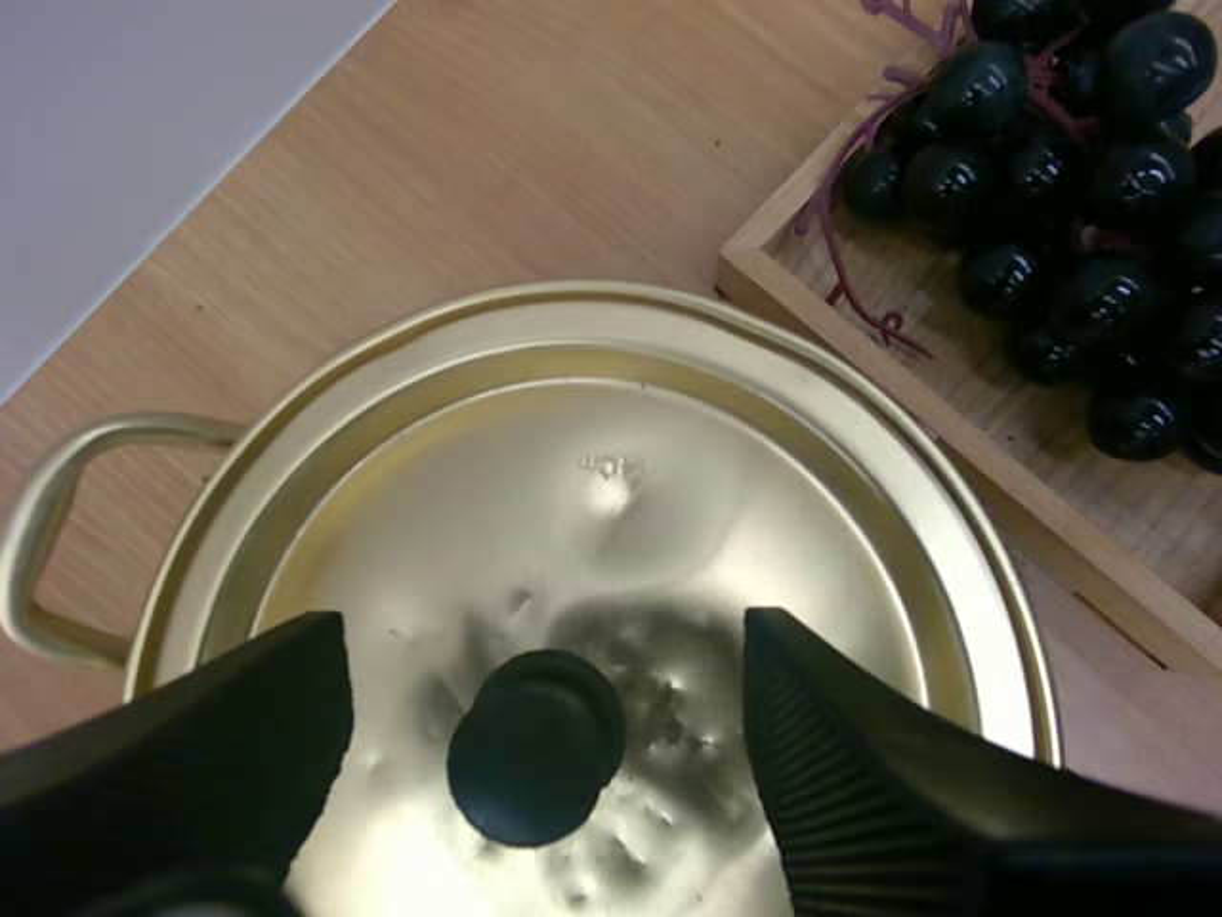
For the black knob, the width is 2.3 centimeters.
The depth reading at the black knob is 11.1 centimeters.
